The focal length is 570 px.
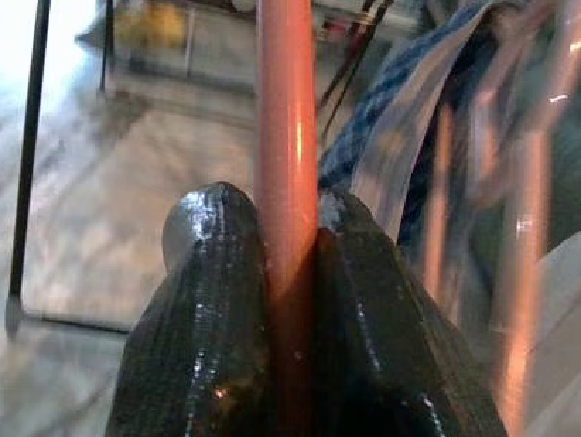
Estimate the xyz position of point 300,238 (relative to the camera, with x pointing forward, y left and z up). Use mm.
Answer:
(82, -1, -3)

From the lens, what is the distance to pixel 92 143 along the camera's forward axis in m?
1.161

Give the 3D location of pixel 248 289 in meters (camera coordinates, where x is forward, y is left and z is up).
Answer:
(0.067, 0.005, -0.008)

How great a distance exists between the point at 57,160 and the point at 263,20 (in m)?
1.105

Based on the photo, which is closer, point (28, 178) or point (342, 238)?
point (342, 238)

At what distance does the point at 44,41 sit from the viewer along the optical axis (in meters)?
0.677

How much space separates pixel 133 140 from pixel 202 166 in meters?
0.160

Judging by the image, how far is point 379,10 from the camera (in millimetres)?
1152

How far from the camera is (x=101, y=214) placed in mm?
1040

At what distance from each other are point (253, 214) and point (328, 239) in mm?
11

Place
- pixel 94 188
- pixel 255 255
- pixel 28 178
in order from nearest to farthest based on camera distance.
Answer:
pixel 255 255
pixel 28 178
pixel 94 188

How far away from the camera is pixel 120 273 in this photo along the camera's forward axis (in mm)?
964

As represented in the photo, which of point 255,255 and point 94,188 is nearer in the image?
point 255,255

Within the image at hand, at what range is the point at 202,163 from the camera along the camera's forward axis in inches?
47.88

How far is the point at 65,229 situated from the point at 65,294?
0.139m

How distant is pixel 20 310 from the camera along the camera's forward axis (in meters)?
0.813

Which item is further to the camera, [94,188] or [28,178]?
[94,188]

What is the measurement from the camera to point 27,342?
0.830 meters

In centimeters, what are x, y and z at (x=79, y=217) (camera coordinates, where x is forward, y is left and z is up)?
(102.0, 38.8, 0.2)

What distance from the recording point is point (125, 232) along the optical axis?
1029 millimetres

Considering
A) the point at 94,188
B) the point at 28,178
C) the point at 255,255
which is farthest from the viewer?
the point at 94,188
